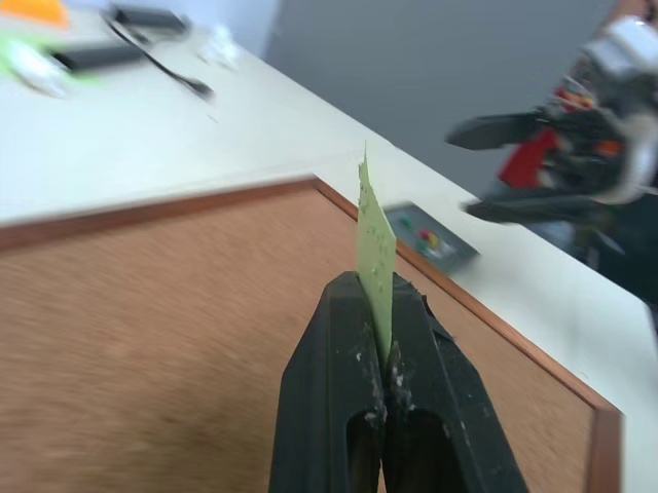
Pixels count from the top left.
> the camera and the surface at (447,363) less than 0.1 m apart?
Options: Yes | No
Yes
> What's the z-distance of the surface at (492,128) from the camera?
Options: 0.34 m | 0.16 m | 0.07 m
0.34 m
> Report the depth value at the surface at (275,187).
Options: 0.22 m | 0.33 m | 0.15 m
0.33 m
> How far does the camera sit from the surface at (247,263)?
Options: 0.71 m | 0.14 m | 0.41 m | 0.24 m
0.24 m
> Is the surface at (414,242) nearer the camera than the surface at (116,300), or is it the reverse?
Options: the surface at (414,242) | the surface at (116,300)
the surface at (116,300)
> the depth at the surface at (93,36)?
Options: 0.47 m | 0.08 m | 0.26 m | 0.15 m
0.47 m
